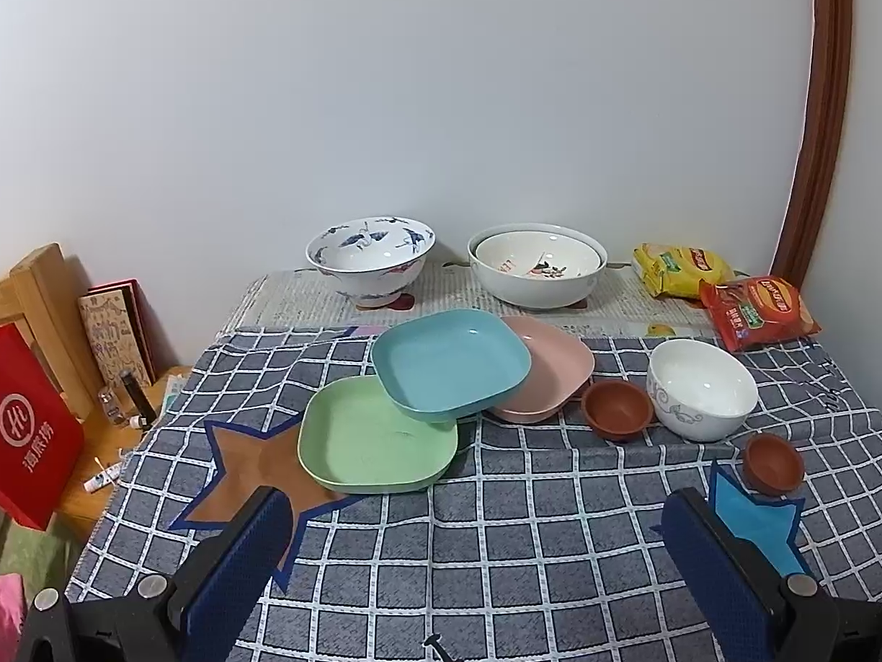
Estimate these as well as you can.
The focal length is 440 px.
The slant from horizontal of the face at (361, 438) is 2 degrees.
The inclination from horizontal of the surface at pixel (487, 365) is 21 degrees.
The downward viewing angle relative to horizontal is 35 degrees.
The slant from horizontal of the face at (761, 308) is 21 degrees.
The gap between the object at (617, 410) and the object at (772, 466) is 0.101 metres.
